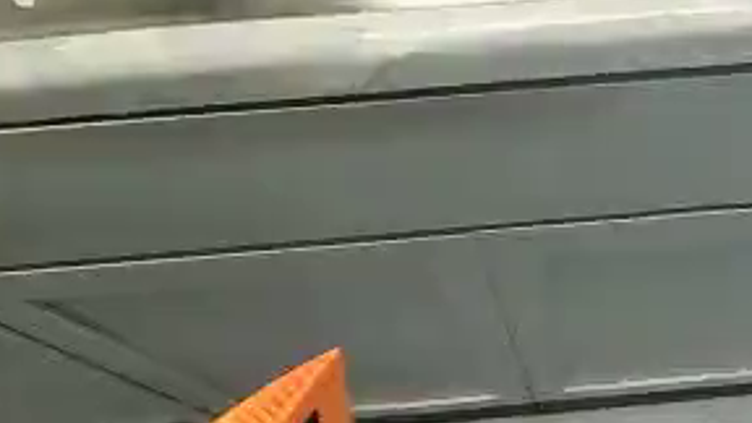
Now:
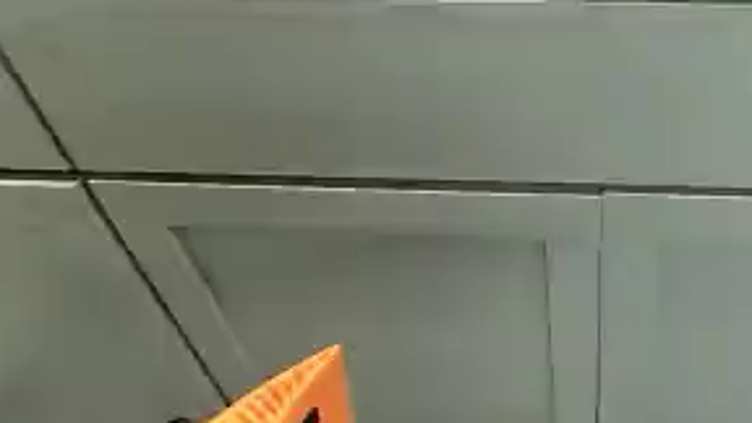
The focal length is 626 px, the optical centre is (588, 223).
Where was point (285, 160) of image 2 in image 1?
[125, 243]
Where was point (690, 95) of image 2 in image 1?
[548, 157]
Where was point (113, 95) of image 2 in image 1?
out of view
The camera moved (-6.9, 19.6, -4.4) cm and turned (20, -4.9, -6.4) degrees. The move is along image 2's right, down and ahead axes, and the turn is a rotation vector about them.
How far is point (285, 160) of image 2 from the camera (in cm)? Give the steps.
Same point in image 1: (125, 243)
Lens distortion: small
With the camera's turn undone = (125, 243) rotated by (-20, 4.9, 6.4) degrees = (168, 414)
Shift in y = 414 − 160 = 254 px
Pixels from centre = 414 − 223 = 191 px
Depth = (focal length × move down − pixels from centre × move ahead) / shift = (626 × 19.6 − 191 × (-4.4)) / 254 = (12269.6 − (-840.4)) / 254 = 13110 / 254 = 51.6 cm
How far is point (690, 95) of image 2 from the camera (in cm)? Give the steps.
Same point in image 1: (548, 157)
Lens distortion: small
With the camera's turn undone = (548, 157) rotated by (-20, 4.9, 6.4) degrees = (597, 377)
Shift in y = 377 − 95 = 282 px
Pixels from centre = 377 − 223 = 154 px
Depth = (focal length × move down − pixels from centre × move ahead) / shift = (626 × 19.6 − 154 × (-4.4)) / 282 = (12269.6 − (-677.6)) / 282 = 12947.2 / 282 = 45.9 cm
